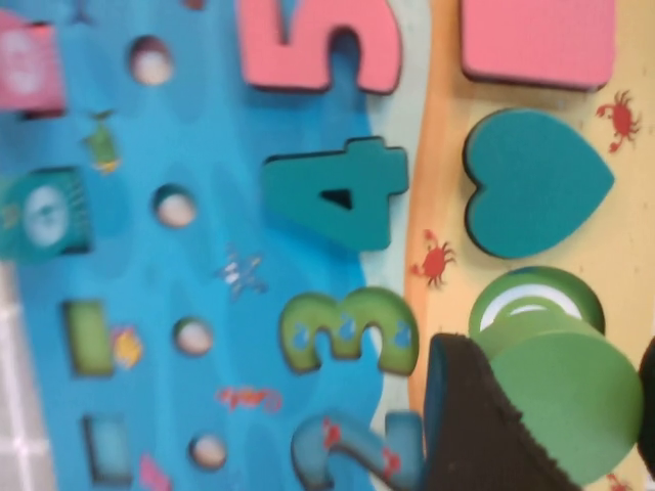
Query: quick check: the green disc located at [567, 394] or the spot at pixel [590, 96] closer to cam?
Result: The green disc located at [567, 394].
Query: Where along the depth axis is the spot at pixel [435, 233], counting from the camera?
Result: Around 16.8 cm.
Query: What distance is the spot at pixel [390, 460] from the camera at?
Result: Around 18.8 cm.
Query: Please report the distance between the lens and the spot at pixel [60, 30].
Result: Around 17.2 cm.
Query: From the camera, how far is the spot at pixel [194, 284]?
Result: Around 18.4 cm.
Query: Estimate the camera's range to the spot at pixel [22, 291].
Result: Around 19.5 cm.
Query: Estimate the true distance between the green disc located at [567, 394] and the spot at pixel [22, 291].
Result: Around 16.1 cm.
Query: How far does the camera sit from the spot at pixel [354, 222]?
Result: Around 16.4 cm.
